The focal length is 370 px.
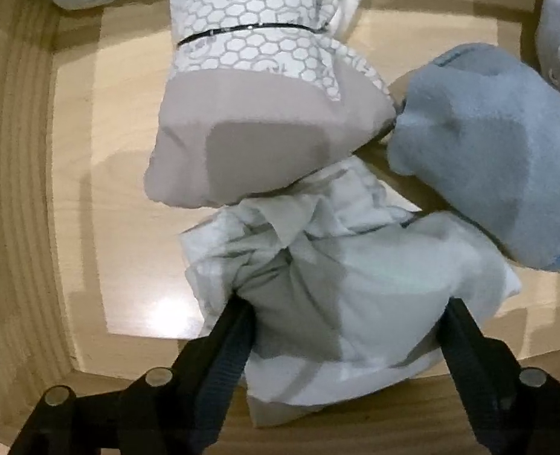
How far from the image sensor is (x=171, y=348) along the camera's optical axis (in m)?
0.154

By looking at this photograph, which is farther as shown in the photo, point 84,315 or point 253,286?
point 84,315

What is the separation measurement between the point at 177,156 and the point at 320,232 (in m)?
0.050

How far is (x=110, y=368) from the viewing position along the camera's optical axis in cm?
16.1

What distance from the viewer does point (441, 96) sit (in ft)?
0.307

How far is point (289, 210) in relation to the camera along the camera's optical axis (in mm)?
114

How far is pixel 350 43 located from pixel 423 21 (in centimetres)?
3.2

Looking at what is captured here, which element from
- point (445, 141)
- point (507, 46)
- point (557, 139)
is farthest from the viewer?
point (507, 46)

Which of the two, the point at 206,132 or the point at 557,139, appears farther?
the point at 206,132

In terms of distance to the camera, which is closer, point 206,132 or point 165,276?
point 206,132

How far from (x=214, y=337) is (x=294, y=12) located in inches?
3.69

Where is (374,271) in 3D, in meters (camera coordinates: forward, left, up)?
(0.104, -0.027, -0.013)

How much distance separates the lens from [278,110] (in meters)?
0.099

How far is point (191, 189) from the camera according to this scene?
0.115 m

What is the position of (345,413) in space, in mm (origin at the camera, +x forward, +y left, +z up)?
(136, -23, -76)

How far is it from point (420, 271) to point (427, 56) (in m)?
0.084

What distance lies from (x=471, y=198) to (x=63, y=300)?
18.2cm

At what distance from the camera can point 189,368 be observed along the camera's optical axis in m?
0.084

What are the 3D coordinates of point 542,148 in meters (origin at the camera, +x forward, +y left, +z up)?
(0.078, -0.068, 0.020)

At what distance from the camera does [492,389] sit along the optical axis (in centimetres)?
6.6

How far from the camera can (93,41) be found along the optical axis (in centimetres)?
14.2

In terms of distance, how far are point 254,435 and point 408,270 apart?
89 mm

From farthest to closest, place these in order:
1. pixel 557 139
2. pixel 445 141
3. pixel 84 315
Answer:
pixel 84 315 > pixel 445 141 > pixel 557 139
